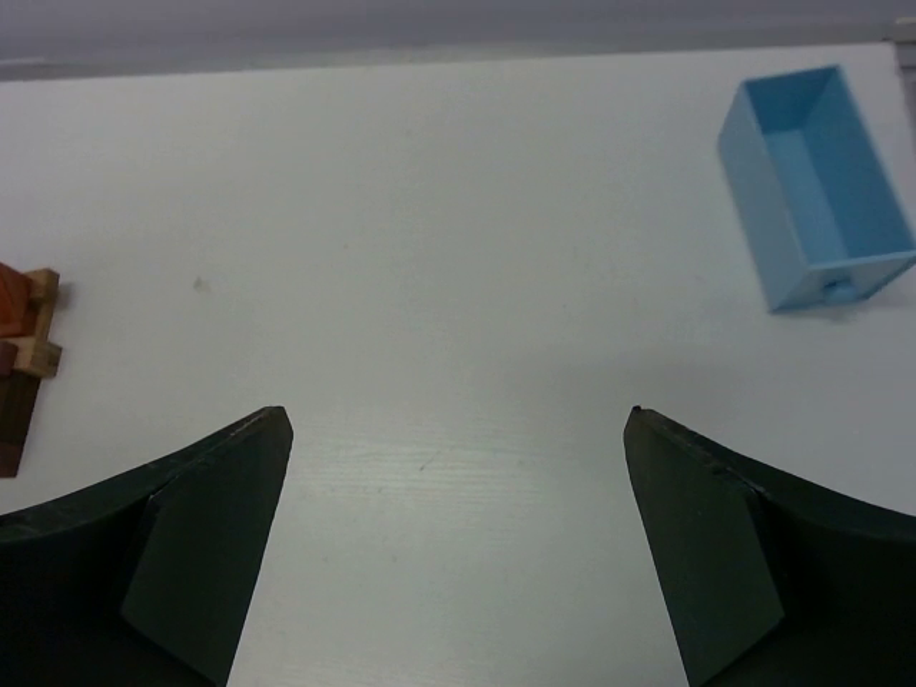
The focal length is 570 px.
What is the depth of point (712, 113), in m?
0.50
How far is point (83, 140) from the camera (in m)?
0.61
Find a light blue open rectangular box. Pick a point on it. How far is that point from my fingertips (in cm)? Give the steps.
Where the fingertips would meet: at (453, 420), depth ≈ 14.9 cm
Light blue open rectangular box: at (816, 188), depth ≈ 44.7 cm
Forward = object depth - fingertip depth = 44.7 - 14.9 = 29.8 cm
Right of the fingertips ≈ 29.2 cm
Down from the fingertips ≈ -14.4 cm
Straight-line distance = √(forward² + right² + down²) = √(29.8² + 29.2² + (-14.4)²) = 44.1 cm
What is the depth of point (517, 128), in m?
0.53
